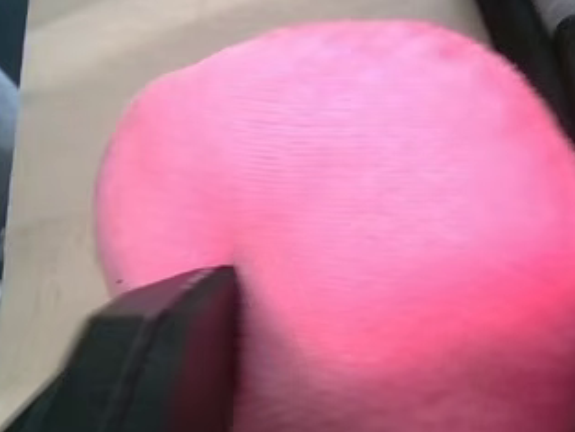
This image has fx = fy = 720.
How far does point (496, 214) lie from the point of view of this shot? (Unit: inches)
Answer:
Close to 3.2 in.
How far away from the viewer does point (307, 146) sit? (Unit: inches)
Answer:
Somewhere near 3.7 in.
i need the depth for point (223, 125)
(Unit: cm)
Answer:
The camera is 10.0 cm from point (223, 125).
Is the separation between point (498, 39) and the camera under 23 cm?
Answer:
yes
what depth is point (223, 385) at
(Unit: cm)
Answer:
Roughly 8.5 cm from the viewpoint.
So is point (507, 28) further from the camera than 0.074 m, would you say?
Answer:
yes
